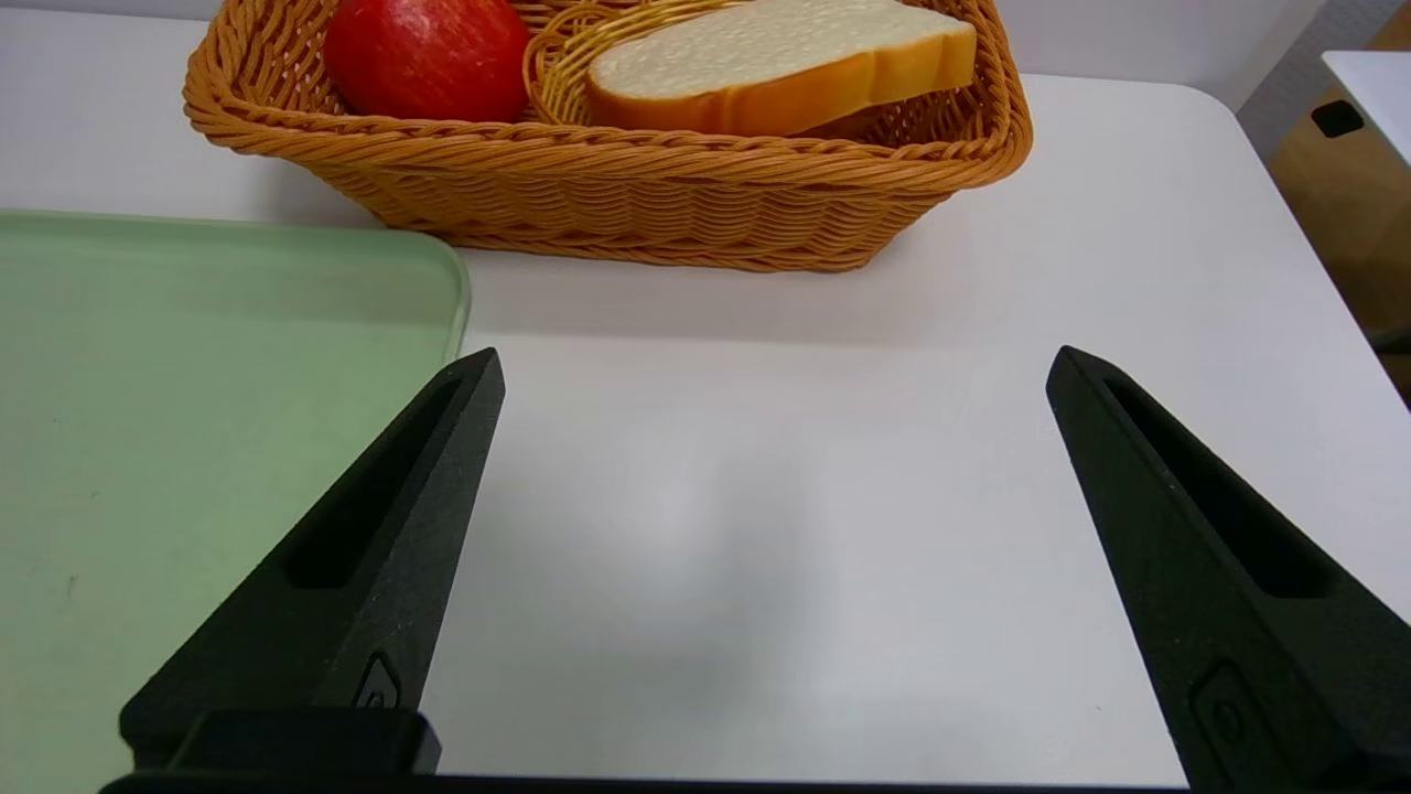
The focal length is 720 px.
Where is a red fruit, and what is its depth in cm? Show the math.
Pixel: (423, 56)
Edges: (324, 56), (521, 61)
Size in pixels = sqrt((521 - 324)^2 + (61 - 56)^2) = 197 px
Physical size: about 7.4 cm
Distance = focal length * physical size / size in pixels = 720 * 7.4 / 197 = 27.0 cm
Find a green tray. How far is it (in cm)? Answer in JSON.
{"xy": [223, 349], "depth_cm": 28.6}
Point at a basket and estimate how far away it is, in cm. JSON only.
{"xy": [654, 196], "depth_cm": 27.1}
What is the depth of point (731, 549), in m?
0.256
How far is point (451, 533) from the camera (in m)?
0.099
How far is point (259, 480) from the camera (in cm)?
25.6
